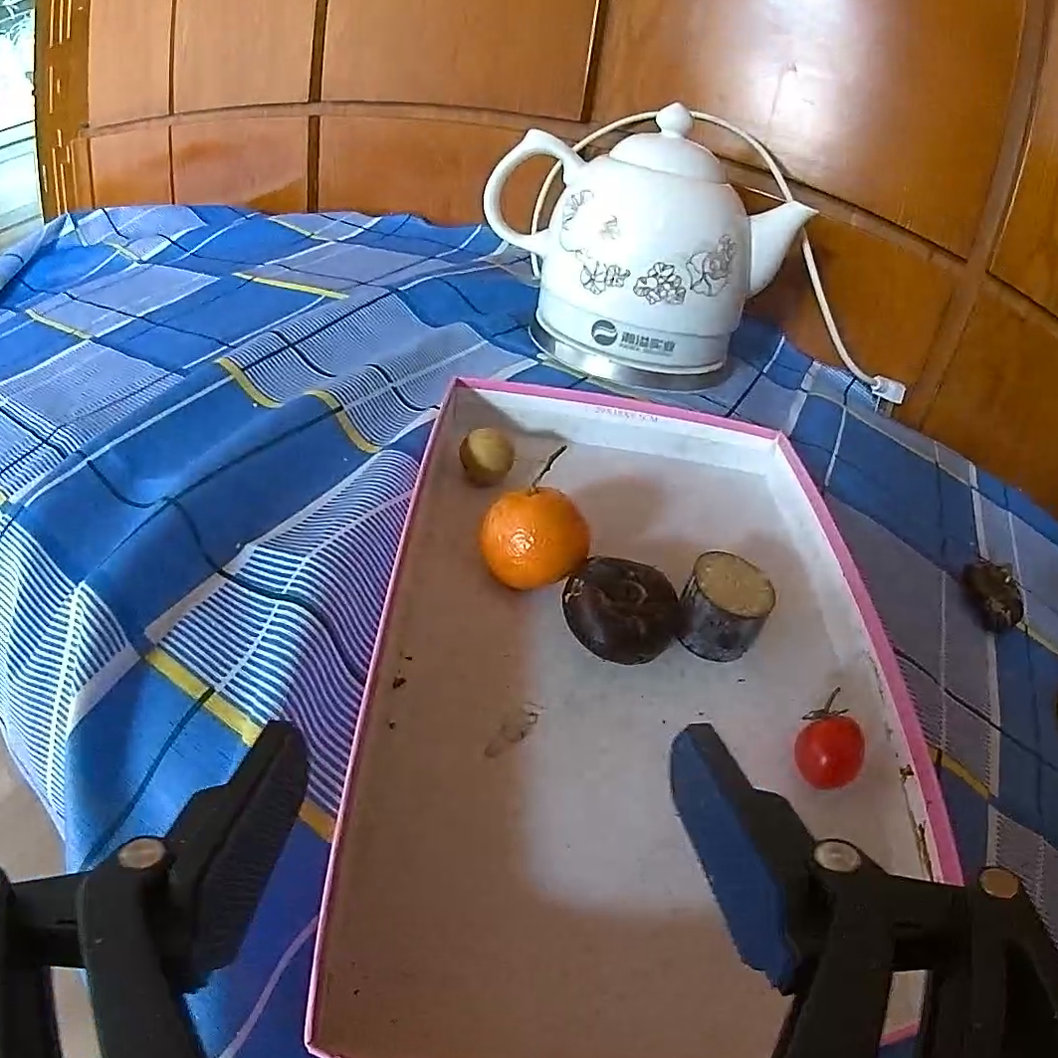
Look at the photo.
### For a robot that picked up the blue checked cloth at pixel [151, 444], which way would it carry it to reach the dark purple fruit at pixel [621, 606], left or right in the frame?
right

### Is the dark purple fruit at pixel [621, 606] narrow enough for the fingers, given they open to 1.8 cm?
no

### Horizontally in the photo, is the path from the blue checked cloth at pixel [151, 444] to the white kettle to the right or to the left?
right

